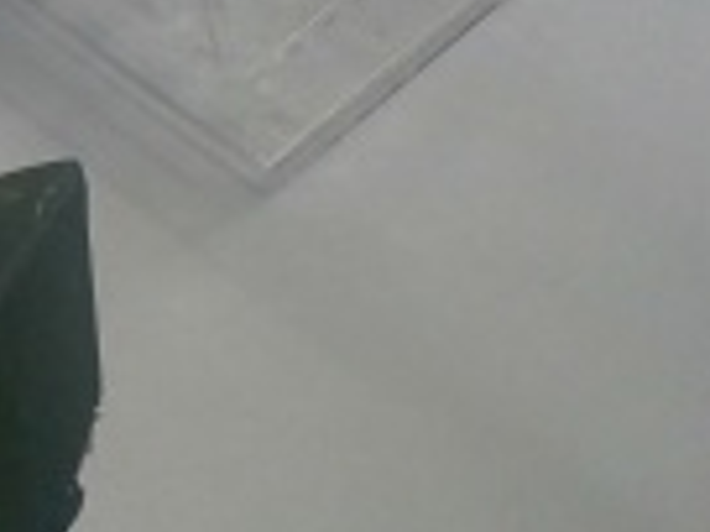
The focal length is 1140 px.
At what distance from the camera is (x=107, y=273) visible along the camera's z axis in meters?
0.228

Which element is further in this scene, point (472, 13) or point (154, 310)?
point (472, 13)

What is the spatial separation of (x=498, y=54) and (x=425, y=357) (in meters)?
0.079

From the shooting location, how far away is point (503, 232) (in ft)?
0.737

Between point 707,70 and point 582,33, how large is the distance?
28 millimetres

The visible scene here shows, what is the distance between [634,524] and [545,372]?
0.032 meters

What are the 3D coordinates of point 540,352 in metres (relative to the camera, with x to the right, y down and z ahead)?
(0.034, 0.016, 0.209)

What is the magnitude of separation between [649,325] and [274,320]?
70 millimetres

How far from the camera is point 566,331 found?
0.211m

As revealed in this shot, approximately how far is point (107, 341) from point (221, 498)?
1.61 inches

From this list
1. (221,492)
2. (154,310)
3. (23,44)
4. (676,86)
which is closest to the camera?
(221,492)

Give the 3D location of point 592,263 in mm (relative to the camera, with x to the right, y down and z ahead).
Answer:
(46, -1, 219)

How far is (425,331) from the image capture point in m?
0.213

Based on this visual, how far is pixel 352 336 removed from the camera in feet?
0.703

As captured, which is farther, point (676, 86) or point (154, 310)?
point (676, 86)

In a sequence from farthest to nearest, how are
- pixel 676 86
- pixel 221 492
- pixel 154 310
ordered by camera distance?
pixel 676 86
pixel 154 310
pixel 221 492

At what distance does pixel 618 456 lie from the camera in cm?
19.6

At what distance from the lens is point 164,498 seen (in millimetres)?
199

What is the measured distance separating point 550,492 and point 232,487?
0.055m

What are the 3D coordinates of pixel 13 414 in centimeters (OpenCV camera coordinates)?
(-2.5, 1.1, 8.2)

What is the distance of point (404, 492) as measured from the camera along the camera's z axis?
196 mm

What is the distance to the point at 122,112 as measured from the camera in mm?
252
